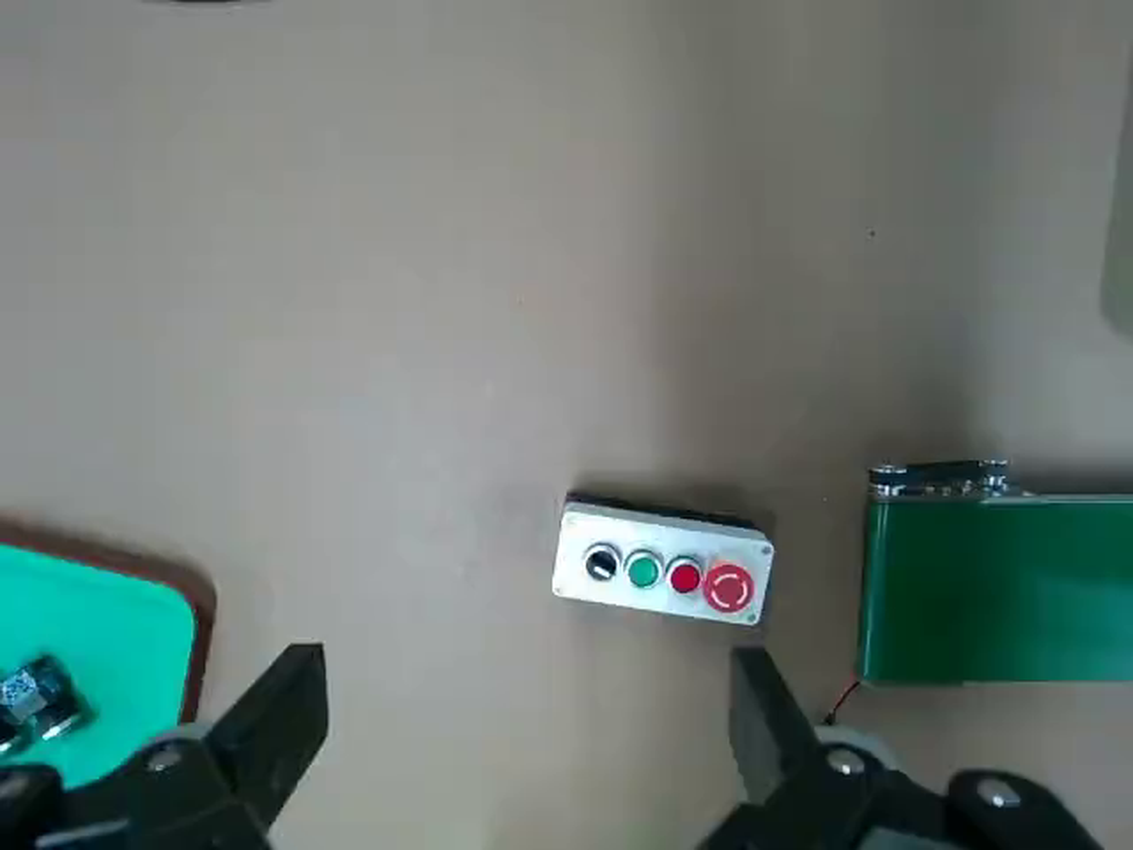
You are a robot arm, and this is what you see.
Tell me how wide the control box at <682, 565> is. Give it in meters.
Somewhere near 0.079 meters.

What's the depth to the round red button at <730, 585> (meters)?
0.528 meters, roughly.

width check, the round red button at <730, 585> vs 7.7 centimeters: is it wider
no

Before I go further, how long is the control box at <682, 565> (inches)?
That's around 6.7 inches.

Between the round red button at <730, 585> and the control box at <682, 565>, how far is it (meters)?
About 0.039 meters apart.

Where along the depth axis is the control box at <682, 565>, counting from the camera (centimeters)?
About 53.9 centimeters.

